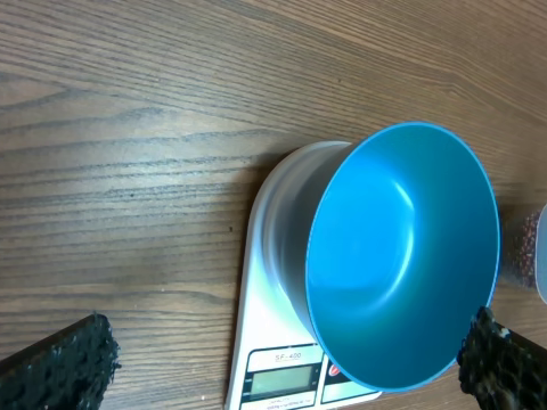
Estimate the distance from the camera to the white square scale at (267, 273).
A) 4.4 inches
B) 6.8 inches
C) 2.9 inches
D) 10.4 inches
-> D
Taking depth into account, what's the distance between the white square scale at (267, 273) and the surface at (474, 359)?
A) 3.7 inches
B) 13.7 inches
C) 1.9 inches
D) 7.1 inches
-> D
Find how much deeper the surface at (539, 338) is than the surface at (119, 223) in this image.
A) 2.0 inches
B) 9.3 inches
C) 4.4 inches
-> B
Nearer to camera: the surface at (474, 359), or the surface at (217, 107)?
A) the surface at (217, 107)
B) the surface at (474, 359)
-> B
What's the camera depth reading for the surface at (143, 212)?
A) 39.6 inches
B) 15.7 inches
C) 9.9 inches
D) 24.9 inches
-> C
